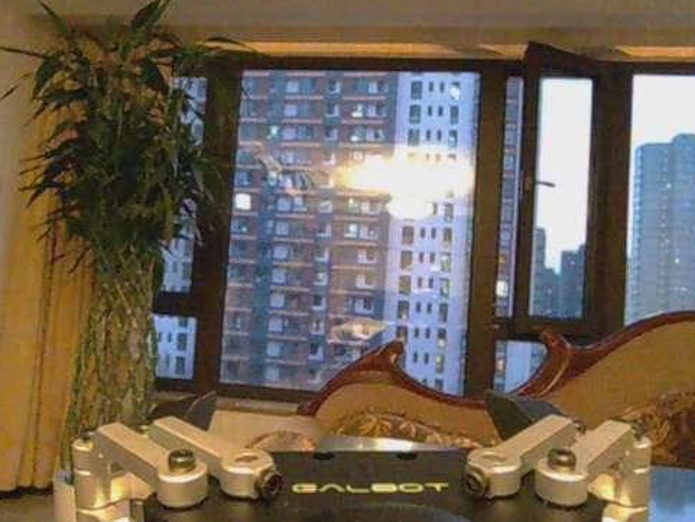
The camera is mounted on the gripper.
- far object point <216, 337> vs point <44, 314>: Point <216, 337>
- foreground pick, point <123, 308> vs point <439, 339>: Point <123, 308>
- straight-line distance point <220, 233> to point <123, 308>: 90 centimeters
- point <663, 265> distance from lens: 258 centimeters
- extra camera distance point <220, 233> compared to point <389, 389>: 73 centimeters
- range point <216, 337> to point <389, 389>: 103 centimeters
